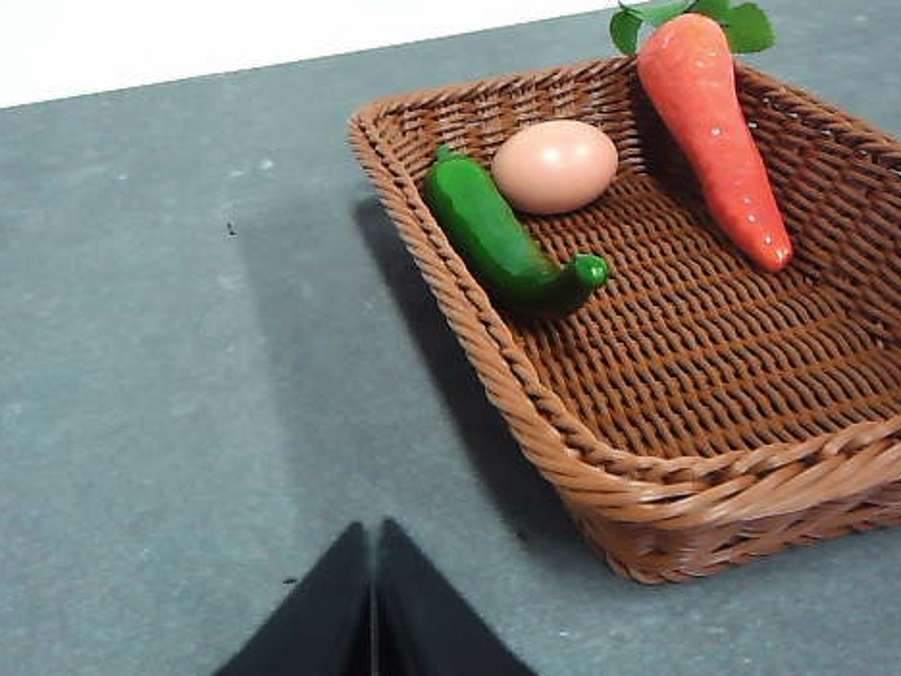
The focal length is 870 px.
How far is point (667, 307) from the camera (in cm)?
35.7
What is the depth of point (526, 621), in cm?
25.5
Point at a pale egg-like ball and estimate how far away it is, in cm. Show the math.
Pixel: (557, 168)
Edge pixels: (547, 121), (563, 212)
Size in pixels = sqrt((563 - 547)**2 + (212 - 121)**2) = 92 px
Real size ~ 4.5 cm
Depth = focal length * real size / size in pixels = 870 * 4.5 / 92 = 42.6 cm
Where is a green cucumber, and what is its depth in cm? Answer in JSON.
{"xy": [505, 237], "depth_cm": 36.2}
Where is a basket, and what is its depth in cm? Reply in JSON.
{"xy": [705, 505], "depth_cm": 19.9}
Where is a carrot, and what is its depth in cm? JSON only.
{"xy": [722, 131], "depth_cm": 39.0}
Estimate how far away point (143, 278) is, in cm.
44.8
